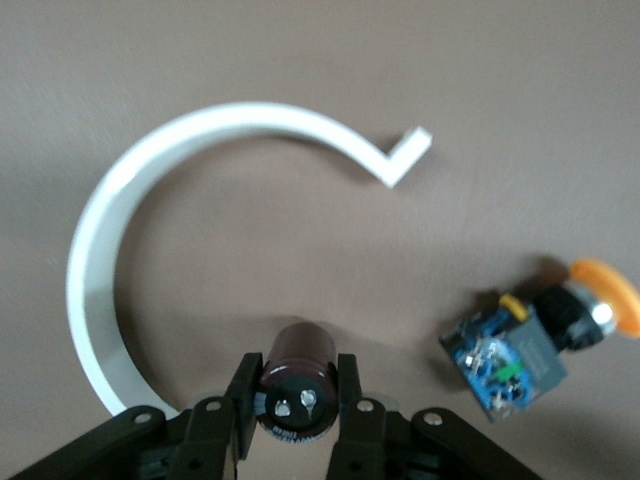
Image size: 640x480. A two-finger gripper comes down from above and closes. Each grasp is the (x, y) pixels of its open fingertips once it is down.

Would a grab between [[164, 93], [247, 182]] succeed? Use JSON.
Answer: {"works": true}

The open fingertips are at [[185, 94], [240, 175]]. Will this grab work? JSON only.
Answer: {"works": true}

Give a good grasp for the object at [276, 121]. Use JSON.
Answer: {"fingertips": [[131, 137], [184, 190]]}

